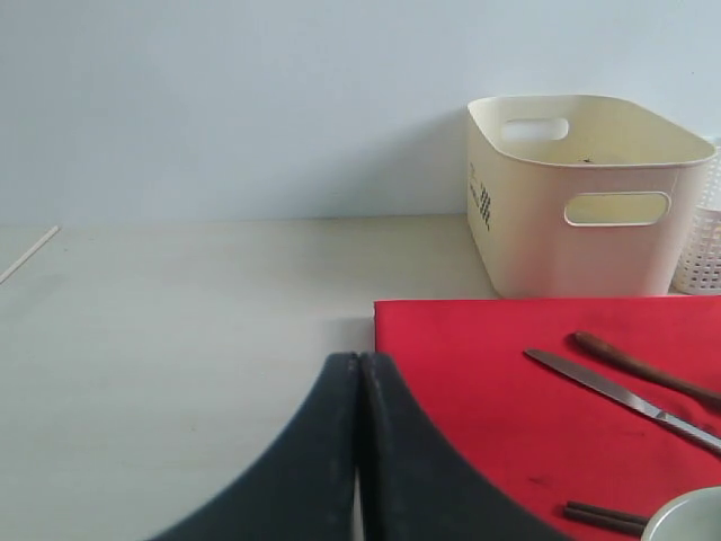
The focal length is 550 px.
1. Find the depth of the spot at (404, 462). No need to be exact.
Estimated at 3 inches.
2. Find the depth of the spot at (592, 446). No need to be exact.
Estimated at 13 inches.
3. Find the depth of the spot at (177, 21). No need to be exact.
Estimated at 23 inches.
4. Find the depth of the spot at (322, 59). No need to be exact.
Estimated at 23 inches.
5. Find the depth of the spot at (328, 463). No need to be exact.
Estimated at 3 inches.
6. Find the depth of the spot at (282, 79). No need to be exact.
Estimated at 24 inches.
